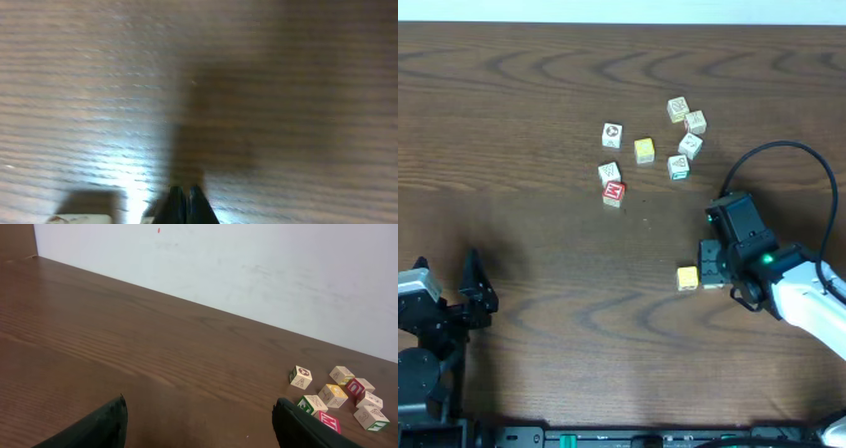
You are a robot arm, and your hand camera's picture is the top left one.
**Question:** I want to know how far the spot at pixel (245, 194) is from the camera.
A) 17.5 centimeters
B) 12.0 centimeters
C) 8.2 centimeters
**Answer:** B) 12.0 centimeters

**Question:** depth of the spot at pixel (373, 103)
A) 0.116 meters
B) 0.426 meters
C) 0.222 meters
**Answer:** A) 0.116 meters

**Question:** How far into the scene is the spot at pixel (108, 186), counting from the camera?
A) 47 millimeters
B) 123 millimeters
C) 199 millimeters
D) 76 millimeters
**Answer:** B) 123 millimeters

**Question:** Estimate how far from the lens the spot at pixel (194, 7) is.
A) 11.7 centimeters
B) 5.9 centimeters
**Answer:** A) 11.7 centimeters

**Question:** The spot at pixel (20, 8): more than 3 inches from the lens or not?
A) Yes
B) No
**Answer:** A) Yes

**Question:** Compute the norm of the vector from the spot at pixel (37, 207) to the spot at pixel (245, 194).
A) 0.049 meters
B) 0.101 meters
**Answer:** B) 0.101 meters

